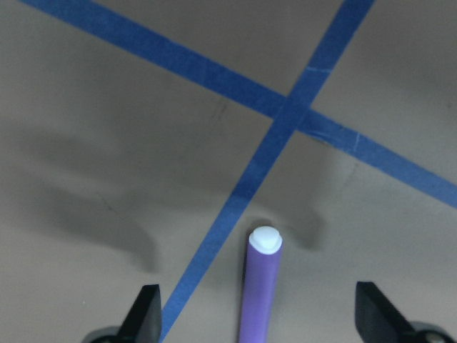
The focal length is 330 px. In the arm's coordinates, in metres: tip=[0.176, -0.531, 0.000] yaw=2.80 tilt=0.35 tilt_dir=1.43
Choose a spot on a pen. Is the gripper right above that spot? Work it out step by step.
Pen: at (258, 285)
Where the gripper would land: (255, 288)
Gap right in the image: about 0.002 m
Gap up in the image: about 0.002 m
Image right, in the arm's axes = (cos(yaw), sin(yaw)) = (cos(2.80), sin(2.80)) = (-0.942, 0.335)
Image up, in the arm's axes = (-sin(yaw), cos(yaw)) = (-0.335, -0.942)
Move = gap right * image right + gap up * image up = 0.002 * (-0.942, 0.335) + 0.002 * (-0.335, -0.942) = (-0.003, -0.001) m
New position = tip + move = (0.176, -0.531) + (-0.003, -0.001) = (0.173, -0.532) m
Distance to move = sqrt((-0.003)^2 + (-0.001)^2) = 0.003 m
Lined up (within 0.02 m)? 0.003 < 0.02, so yes
